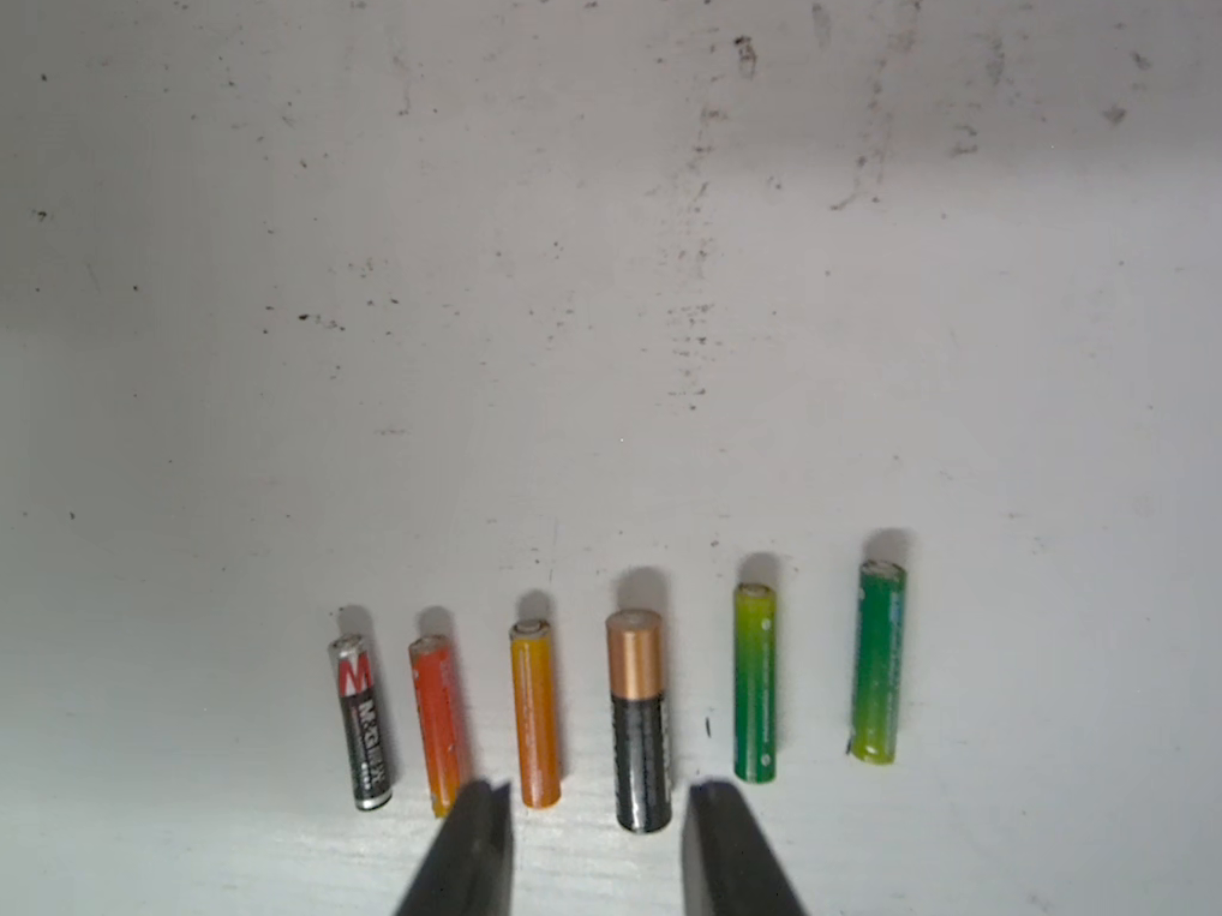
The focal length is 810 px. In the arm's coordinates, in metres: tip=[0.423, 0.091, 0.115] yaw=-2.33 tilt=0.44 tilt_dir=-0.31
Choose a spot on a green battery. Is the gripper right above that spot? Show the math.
Green battery: pixel (882, 578)
Going straight down, the gripper lands at: (663, 554)
Error right in the picture ≈ 0.050 m
Error up in the picture ≈ 0.001 m
Picture right, in the arm's axes = (cos(yaw), sin(yaw)) = (cos(-2.33), sin(-2.33)) = (-0.688, -0.725)
Picture up, in the arm's axes = (-sin(yaw), cos(yaw)) = (0.725, -0.688)
Move = error right × picture right + error up × picture up = 0.050 × (-0.688, -0.725) + 0.001 × (0.725, -0.688) = (-0.034, -0.037) m
Goal = tip + move = (0.423, 0.091) + (-0.034, -0.037) = (0.389, 0.054) m
Length of the move = √((-0.034)² + (-0.037)²) = 0.050 m
Lined up (within 0.02 m)? 0.050 ≥ 0.02, so no
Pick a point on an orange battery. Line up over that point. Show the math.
Orange battery: pixel (531, 638)
Going straight down, the gripper lands at: (663, 554)
Error right in the picture ≈ -0.032 m
Error up in the picture ≈ -0.020 m
Picture right, in the arm's axes = (cos(yaw), sin(yaw)) = (cos(-2.33), sin(-2.33)) = (-0.688, -0.725)
Picture up, in the arm's axes = (-sin(yaw), cos(yaw)) = (0.725, -0.688)
Move = error right × picture right + error up × picture up = -0.032 × (-0.688, -0.725) + (-0.020) × (0.725, -0.688) = (0.008, 0.037) m
Goal = tip + move = (0.423, 0.091) + (0.008, 0.037) = (0.431, 0.128) m
Length of the move = √(0.008² + 0.037²) = 0.038 m
Lined up before the move (within 0.02 m)? 0.038 ≥ 0.02, so no
